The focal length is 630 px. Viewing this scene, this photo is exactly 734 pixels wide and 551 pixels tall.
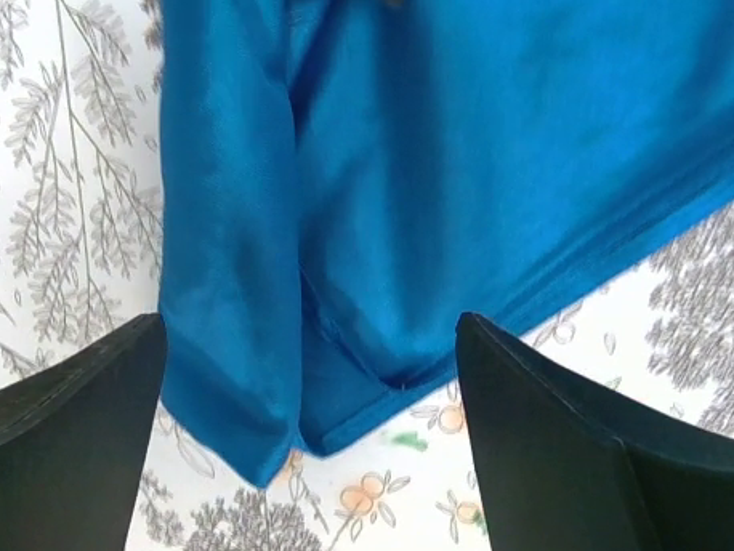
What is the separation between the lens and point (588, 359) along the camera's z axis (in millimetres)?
218

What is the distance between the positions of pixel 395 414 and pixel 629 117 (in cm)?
12.5

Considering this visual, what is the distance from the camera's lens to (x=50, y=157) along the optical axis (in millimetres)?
222

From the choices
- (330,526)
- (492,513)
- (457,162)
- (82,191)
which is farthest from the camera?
(330,526)

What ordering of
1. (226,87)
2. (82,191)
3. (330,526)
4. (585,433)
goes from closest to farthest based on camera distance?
(585,433) < (226,87) < (82,191) < (330,526)

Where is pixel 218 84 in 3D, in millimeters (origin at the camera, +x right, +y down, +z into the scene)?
(-42, -54, 174)

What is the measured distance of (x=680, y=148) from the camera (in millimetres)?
194

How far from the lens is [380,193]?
20.8 centimetres

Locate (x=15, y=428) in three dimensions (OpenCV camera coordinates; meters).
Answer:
(-0.045, 0.020, 0.078)

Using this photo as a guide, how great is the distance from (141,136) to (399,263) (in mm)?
101

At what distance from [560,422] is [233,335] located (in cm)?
12.6

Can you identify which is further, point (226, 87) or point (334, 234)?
point (334, 234)

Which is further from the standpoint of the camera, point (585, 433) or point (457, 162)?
point (457, 162)

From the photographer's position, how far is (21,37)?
0.686ft

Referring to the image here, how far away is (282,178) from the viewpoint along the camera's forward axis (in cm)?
18.8

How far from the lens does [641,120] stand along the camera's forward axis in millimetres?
193

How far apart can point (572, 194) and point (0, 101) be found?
203mm

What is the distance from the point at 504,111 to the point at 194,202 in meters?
0.099

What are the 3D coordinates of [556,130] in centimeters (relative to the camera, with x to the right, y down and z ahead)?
(5.8, -4.5, 19.6)

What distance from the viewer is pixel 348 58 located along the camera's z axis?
194 millimetres

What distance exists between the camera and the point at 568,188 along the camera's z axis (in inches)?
7.92

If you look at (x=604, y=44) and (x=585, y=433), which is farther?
(x=604, y=44)

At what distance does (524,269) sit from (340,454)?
9.9 centimetres
